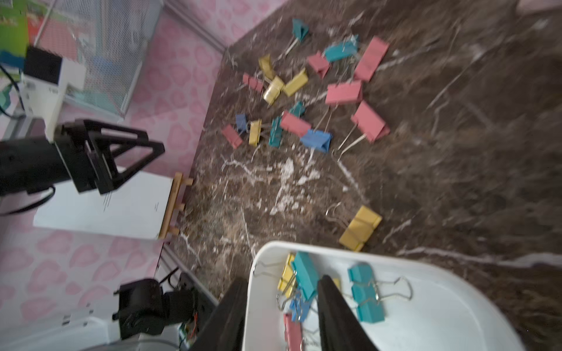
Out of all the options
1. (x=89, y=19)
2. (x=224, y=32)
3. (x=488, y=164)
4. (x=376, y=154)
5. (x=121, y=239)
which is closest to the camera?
(x=488, y=164)

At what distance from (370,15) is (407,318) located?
0.398 m

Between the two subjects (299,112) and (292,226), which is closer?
(292,226)

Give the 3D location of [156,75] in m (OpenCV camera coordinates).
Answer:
(-0.411, -0.313, 0.658)

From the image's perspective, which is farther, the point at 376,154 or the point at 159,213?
the point at 159,213

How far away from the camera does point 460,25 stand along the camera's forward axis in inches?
8.95

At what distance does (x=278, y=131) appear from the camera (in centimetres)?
39.6

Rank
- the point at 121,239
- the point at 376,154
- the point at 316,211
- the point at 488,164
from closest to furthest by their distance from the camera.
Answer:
the point at 488,164 → the point at 376,154 → the point at 316,211 → the point at 121,239

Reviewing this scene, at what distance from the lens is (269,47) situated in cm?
52.8

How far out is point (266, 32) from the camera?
56.0cm

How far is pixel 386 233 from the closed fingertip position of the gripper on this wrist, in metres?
0.182

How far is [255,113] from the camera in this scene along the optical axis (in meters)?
0.492

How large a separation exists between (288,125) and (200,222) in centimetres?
37.9

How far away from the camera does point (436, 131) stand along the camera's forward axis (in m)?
0.218

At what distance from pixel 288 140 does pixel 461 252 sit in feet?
0.933

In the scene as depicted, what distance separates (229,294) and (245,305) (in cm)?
1.8

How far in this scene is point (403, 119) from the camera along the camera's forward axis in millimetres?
245

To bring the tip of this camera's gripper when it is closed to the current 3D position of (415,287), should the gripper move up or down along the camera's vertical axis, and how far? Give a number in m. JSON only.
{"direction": "down", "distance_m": 0.054}

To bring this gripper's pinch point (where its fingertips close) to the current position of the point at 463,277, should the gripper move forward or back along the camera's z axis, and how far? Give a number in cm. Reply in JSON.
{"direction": "forward", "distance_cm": 8.2}

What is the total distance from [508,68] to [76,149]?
1.505ft

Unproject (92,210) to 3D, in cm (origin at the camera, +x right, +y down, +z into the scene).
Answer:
(-49.0, 8.5, 51.4)

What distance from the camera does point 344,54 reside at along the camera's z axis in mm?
327

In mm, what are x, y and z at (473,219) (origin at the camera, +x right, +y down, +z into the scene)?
(180, 38, 182)

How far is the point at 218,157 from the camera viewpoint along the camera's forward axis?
57.3 cm

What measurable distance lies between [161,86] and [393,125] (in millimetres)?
724

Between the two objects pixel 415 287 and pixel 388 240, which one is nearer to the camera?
pixel 415 287

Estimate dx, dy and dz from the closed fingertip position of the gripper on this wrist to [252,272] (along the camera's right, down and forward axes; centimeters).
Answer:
(-3.6, 7.1, 17.2)
